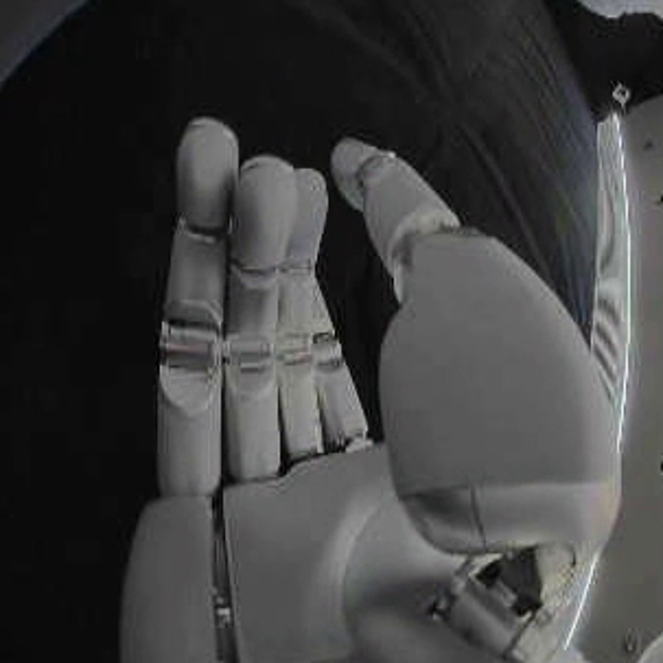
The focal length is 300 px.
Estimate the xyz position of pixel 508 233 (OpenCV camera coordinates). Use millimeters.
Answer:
(748, -321, 1075)

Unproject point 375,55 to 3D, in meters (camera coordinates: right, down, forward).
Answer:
(0.115, -0.657, 0.718)

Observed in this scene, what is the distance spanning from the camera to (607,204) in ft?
5.526

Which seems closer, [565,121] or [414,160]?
[414,160]

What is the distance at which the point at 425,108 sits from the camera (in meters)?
0.820

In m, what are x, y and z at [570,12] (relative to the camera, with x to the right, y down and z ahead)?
(1.917, -2.060, 1.288)

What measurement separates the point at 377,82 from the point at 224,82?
45.5 centimetres

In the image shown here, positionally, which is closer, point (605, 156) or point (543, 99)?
point (543, 99)

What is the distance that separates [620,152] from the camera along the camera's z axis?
156.7cm

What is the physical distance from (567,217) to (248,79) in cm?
188.7

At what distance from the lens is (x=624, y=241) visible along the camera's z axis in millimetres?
1526

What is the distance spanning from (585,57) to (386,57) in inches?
98.10

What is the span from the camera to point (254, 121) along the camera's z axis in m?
0.580

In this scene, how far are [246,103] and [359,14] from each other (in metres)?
0.469

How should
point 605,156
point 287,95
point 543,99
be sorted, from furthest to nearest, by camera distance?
point 605,156 > point 543,99 > point 287,95

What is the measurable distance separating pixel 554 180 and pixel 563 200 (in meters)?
0.156

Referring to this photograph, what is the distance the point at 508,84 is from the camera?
1060 mm

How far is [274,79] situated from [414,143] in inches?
17.93

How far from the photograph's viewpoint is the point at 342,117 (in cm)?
68.9

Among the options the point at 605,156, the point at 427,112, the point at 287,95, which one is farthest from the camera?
the point at 605,156

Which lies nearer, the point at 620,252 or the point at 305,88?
the point at 305,88

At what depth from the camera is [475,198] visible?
95.8 cm

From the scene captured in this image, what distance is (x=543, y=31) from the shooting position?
129.9 cm
